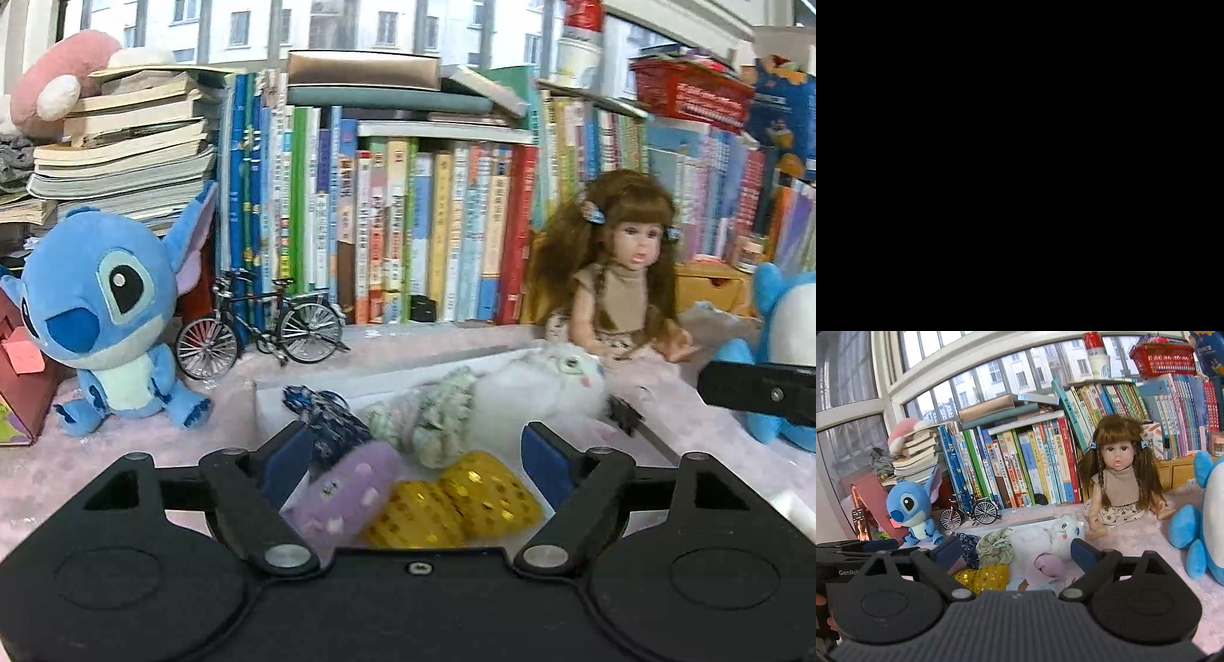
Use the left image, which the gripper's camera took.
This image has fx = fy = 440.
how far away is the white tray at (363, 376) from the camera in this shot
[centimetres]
I'd estimate 39.9 cm.

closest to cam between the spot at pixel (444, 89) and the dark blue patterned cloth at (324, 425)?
It's the dark blue patterned cloth at (324, 425).

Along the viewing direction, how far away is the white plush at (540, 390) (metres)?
It's about 0.348 m away.

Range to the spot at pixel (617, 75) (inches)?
26.4 in.

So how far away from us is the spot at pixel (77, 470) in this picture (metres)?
I'd estimate 0.274 m.

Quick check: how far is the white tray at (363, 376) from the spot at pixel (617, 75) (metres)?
Around 0.742 m.

